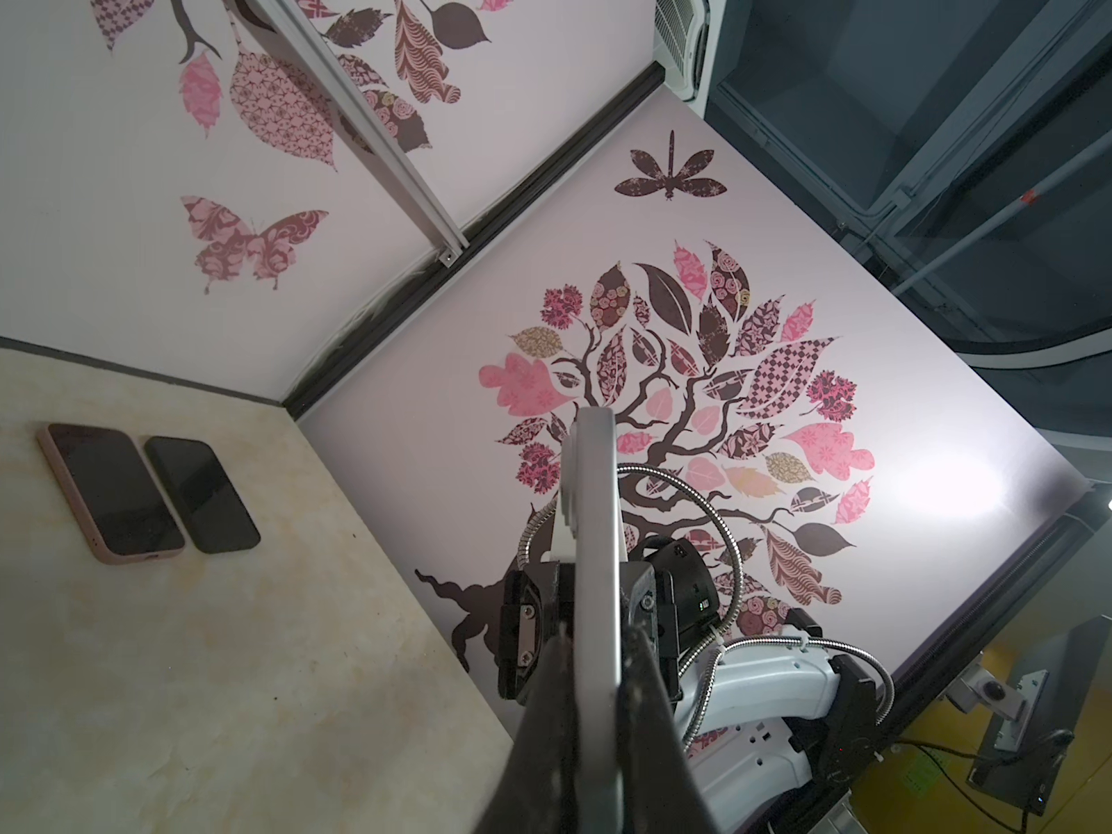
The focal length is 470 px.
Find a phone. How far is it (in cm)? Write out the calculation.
Position in the image: (112, 493)
Edges: (78, 425), (145, 560)
Span in the image = √((145 − 78)² + (560 − 425)²) = 151 px
Physical span ≈ 14.7 cm
Depth = focal length × physical span ÷ span in the image = 470 × 14.7 ÷ 151 = 45.8 cm
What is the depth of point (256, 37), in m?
0.477
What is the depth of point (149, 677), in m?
0.365
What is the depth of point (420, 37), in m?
0.585
